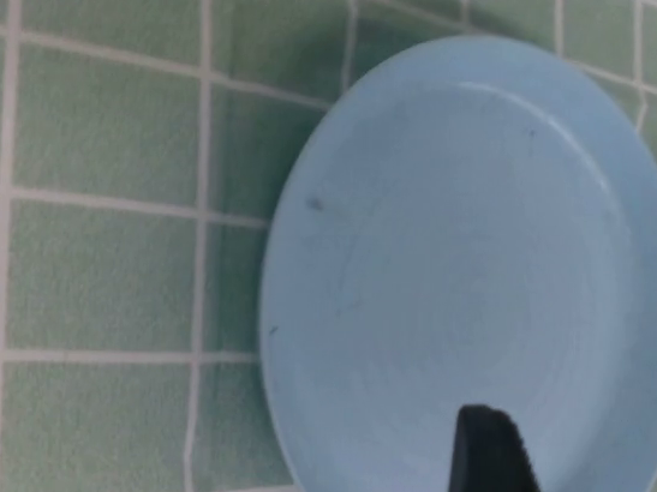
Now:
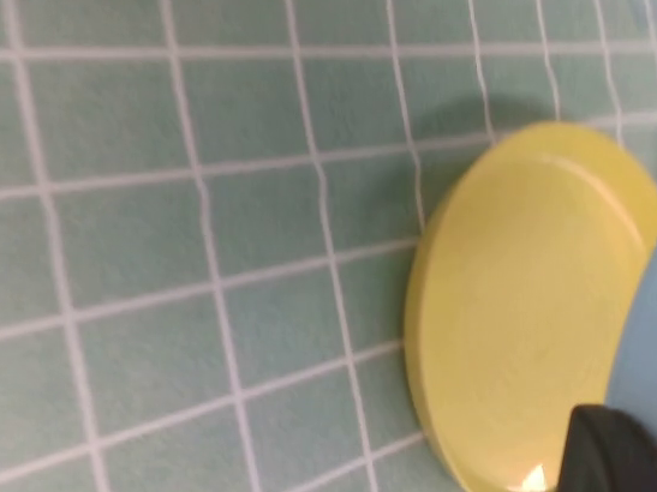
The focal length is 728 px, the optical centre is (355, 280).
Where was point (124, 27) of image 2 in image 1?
out of view
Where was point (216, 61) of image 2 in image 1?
out of view
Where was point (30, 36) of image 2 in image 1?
out of view
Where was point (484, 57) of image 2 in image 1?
out of view
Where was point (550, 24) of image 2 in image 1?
out of view
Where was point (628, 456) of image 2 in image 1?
on the gripper
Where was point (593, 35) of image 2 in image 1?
out of view
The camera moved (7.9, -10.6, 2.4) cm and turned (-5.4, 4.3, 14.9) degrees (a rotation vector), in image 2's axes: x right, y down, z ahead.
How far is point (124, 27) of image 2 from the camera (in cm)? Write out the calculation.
Same point in image 1: out of view, so can't triangulate
Depth ≈ 25.6 cm
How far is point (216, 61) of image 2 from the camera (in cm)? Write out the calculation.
Same point in image 1: out of view, so can't triangulate
Depth ≈ 27.2 cm
